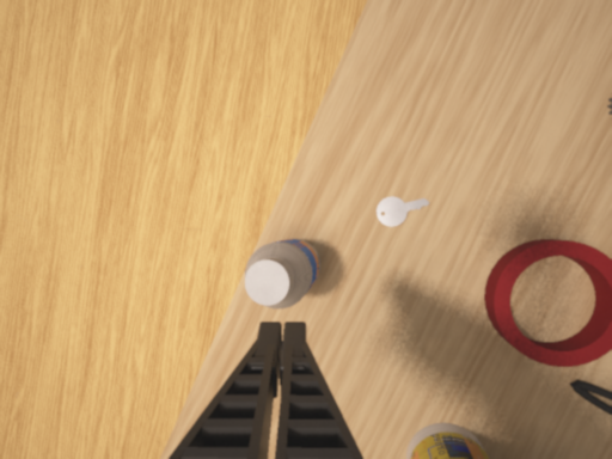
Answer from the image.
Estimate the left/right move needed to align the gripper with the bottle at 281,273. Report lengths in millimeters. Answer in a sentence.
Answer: To be in line with the bottle at 281,273, the fingertips should slide 7 mm left.
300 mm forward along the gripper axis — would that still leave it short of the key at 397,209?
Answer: No.
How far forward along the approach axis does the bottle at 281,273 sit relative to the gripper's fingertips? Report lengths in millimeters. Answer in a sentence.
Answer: Looking down the gripper's axis, the fingertips are behind the bottle at 281,273 by 90 mm.
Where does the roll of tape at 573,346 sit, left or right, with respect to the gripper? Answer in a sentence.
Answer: To reach the roll of tape at 573,346, the hand has to go right.
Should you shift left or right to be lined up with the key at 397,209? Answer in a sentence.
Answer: To center on the key at 397,209, the arm must translate right.
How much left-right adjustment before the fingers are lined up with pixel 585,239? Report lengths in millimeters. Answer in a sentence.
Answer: Lining my fingers up with pixel 585,239 takes a sideways move of 243 mm right.
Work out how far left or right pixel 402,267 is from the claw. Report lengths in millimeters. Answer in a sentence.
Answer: Laterally, pixel 402,267 lies away from the gripper tips by 95 mm right.
